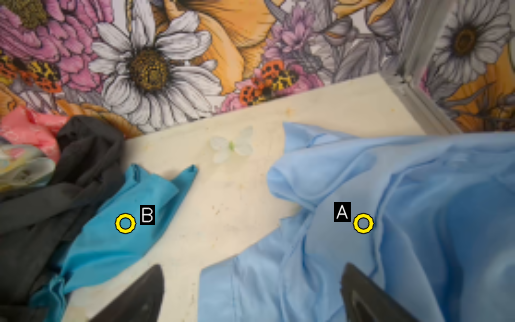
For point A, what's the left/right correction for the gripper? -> Right by 3.6 inches.
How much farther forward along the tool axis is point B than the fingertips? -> 7.1 inches.
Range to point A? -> 5.8 inches.
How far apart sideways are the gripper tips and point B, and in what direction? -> Left by 8.6 inches.
